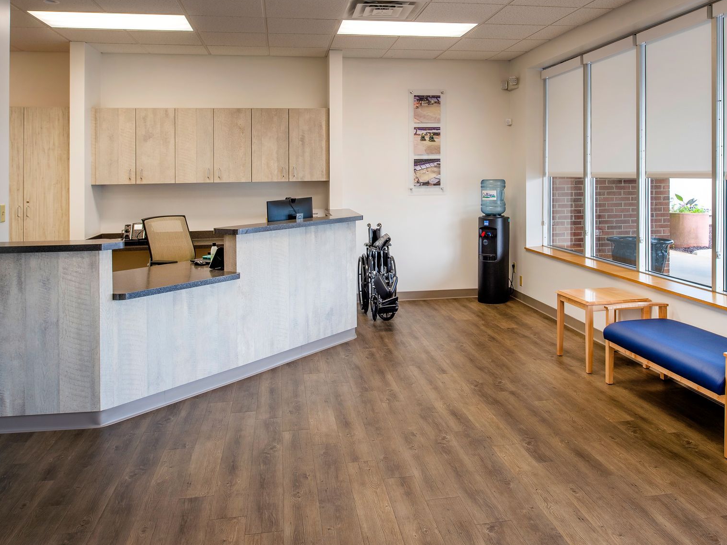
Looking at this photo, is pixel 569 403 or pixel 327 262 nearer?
pixel 569 403

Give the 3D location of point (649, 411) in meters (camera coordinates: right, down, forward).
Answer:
(1.74, 0.84, 4.01)

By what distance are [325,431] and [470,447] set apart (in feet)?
2.71

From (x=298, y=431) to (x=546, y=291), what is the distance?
3954mm

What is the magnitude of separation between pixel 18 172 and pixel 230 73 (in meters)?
2.40

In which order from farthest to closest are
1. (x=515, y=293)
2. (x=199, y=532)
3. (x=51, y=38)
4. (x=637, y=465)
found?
(x=515, y=293), (x=51, y=38), (x=637, y=465), (x=199, y=532)

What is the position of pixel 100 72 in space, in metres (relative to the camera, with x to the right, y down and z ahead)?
(-2.80, -2.13, 7.28)

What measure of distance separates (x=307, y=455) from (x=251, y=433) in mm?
477

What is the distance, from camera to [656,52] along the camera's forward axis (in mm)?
5182

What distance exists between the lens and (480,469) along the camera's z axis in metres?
3.25

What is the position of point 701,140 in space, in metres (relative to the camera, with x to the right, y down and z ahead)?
(2.36, -0.92, 4.60)

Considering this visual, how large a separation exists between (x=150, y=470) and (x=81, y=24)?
4447mm

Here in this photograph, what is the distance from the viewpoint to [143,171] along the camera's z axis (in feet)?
23.3

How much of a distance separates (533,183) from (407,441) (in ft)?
15.1

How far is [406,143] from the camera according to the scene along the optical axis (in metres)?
7.80

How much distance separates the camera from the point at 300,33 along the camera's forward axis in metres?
6.32

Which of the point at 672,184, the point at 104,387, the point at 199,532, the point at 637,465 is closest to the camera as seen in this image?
the point at 199,532

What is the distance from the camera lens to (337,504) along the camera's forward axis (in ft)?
9.56

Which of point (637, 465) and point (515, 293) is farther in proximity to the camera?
point (515, 293)

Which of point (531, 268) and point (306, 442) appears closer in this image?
point (306, 442)

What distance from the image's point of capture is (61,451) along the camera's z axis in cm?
357

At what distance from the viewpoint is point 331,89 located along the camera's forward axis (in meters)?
7.27

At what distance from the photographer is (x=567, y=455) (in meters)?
3.39
